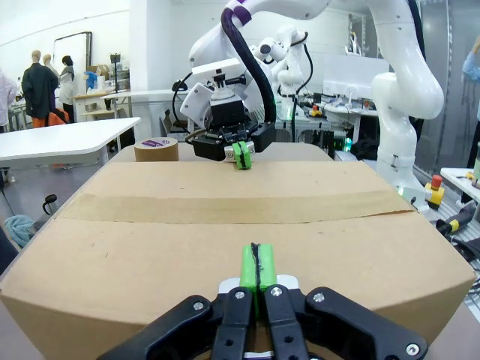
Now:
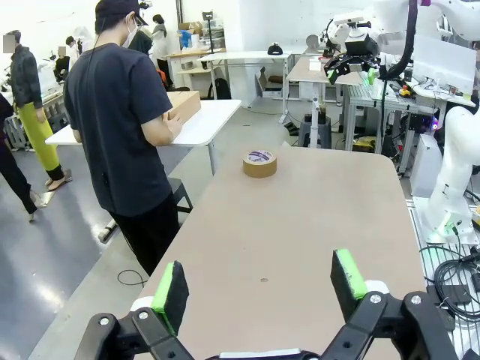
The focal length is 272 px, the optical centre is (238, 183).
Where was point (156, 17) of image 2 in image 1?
[65, 59]
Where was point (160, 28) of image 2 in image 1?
[68, 71]
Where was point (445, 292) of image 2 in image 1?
hidden
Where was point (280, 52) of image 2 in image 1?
[185, 89]
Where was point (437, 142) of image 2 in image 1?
[355, 155]
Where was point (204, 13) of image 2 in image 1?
[112, 56]
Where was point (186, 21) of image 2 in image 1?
[94, 64]
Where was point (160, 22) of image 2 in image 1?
[68, 63]
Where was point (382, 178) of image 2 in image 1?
[313, 158]
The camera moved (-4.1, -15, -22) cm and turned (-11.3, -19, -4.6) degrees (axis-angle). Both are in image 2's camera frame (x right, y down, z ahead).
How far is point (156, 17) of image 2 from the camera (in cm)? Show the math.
In image 1: (65, 59)
Lens distortion: too large to triangulate
Depth ≈ 504.5 cm
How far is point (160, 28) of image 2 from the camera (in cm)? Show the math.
In image 1: (68, 71)
Lens distortion: too large to triangulate
Depth ≈ 516.8 cm
